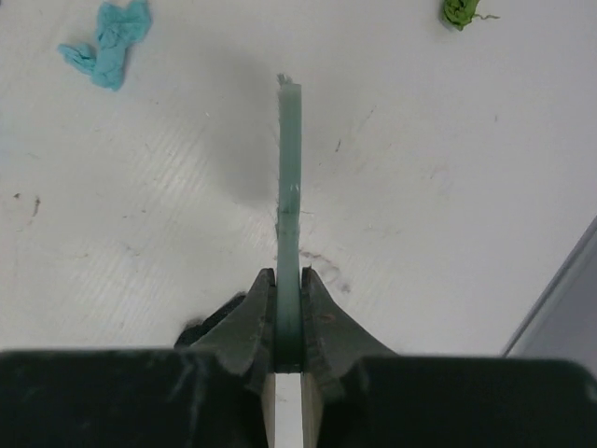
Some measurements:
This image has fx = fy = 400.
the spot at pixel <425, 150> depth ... 38.9 centimetres
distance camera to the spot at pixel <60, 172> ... 32.6 centimetres
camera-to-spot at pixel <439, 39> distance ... 36.9 centimetres
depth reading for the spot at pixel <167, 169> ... 34.3 centimetres
